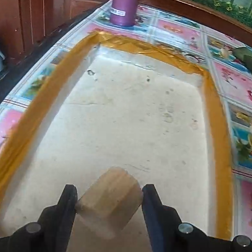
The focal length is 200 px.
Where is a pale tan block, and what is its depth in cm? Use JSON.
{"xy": [110, 208], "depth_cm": 9.8}
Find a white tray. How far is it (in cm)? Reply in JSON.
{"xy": [127, 116], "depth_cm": 23.4}
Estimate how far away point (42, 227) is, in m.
0.075
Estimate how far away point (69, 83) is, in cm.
23.2
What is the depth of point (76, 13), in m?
1.198
